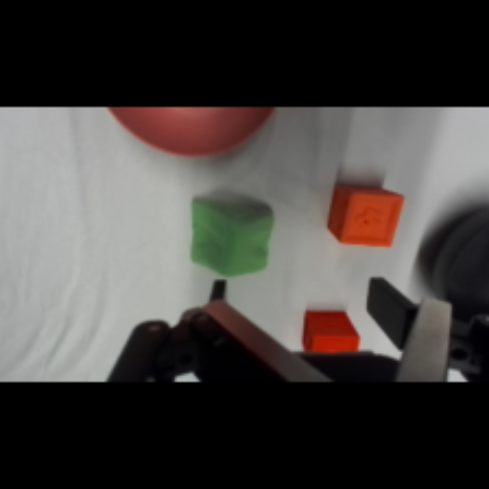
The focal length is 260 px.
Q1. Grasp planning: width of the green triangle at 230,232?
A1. 9.1 cm, roughly.

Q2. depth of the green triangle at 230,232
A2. Roughly 27.9 cm.

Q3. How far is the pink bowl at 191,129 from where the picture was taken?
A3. About 27.6 cm.

